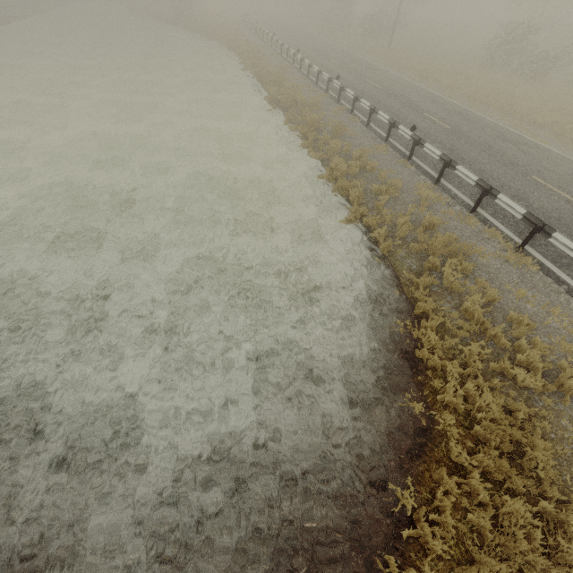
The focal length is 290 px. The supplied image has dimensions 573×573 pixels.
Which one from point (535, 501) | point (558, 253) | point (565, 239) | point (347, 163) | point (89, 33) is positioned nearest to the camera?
point (535, 501)

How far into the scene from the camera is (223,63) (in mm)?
25750

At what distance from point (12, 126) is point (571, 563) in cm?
2427

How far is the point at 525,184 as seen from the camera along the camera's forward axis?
1072cm

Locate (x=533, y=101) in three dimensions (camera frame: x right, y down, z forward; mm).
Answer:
(16156, -12110, 18766)

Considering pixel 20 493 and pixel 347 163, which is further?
pixel 347 163

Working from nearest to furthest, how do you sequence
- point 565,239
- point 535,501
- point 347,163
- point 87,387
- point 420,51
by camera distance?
1. point 535,501
2. point 87,387
3. point 565,239
4. point 347,163
5. point 420,51

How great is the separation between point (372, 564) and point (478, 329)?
16.0 ft

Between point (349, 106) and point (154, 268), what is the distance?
15134mm

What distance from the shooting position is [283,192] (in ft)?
37.1

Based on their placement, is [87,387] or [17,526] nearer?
[17,526]

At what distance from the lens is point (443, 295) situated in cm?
721

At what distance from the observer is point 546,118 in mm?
15781

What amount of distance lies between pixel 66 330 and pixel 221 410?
4.16 meters

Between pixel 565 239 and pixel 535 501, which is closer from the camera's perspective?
pixel 535 501

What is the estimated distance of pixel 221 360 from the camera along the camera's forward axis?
6188 mm

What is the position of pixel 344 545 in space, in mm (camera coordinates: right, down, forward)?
(835, 3746, 4141)

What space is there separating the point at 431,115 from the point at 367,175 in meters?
8.32

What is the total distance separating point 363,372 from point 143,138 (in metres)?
15.2

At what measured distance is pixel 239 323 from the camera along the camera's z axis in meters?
6.88

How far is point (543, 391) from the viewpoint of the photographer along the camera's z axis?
5.59 m

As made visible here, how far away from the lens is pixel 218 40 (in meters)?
31.8

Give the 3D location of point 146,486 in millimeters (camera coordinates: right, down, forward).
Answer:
(-2249, 3211, 4598)
